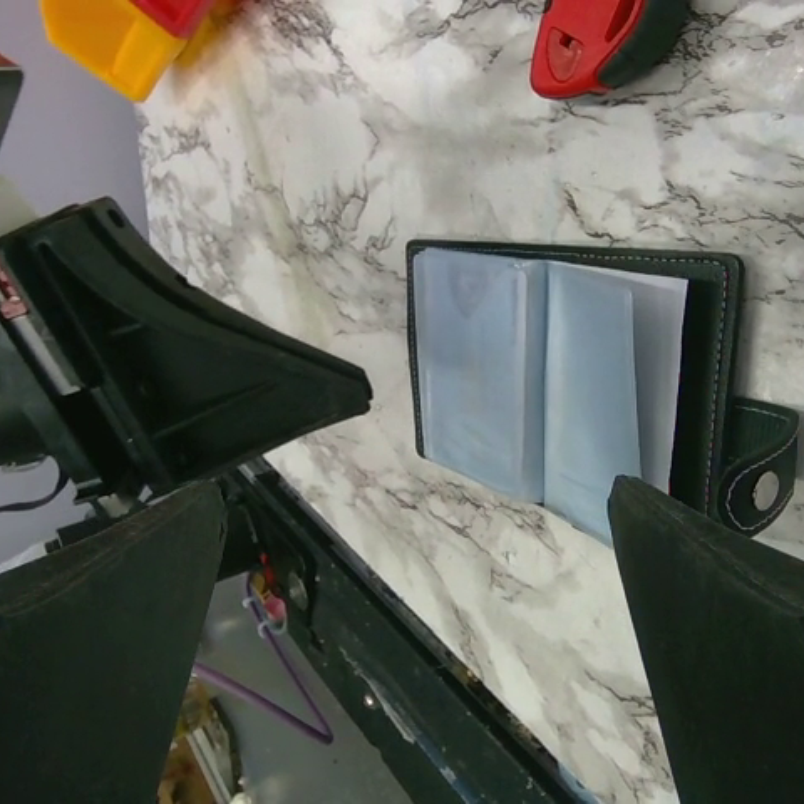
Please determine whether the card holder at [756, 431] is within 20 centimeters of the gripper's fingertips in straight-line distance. Yes
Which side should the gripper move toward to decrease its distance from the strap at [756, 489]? Right
